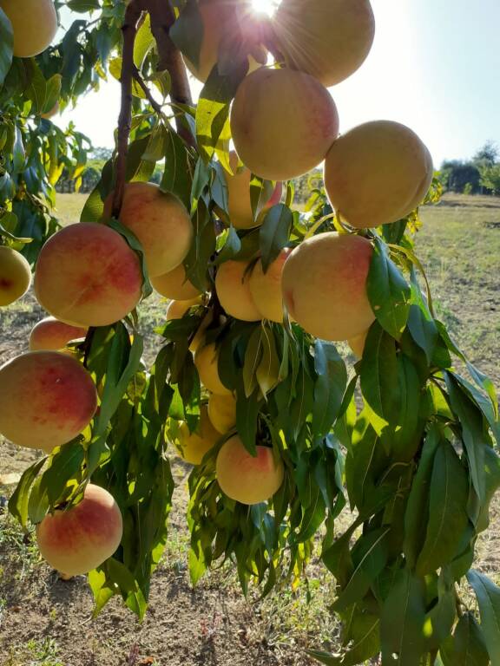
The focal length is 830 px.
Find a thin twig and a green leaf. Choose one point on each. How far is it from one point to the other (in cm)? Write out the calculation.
Thin twig: at (147, 91), depth ≈ 64.4 cm
Green leaf: at (420, 499), depth ≈ 62.7 cm
Difference across the image ≈ 37.9 cm
Depth difference = 64.4 − 62.7 = 1.7 cm
Straight-line distance = √(difference across the image² + depth difference²) = √(37.9² + 1.7²) = 37.9 cm
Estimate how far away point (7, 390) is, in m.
0.60
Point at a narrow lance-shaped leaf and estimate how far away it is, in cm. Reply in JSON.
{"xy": [388, 291], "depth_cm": 56.1}
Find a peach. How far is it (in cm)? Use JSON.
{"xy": [282, 123], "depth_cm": 53.9}
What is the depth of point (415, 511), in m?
0.63
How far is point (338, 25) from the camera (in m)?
0.54
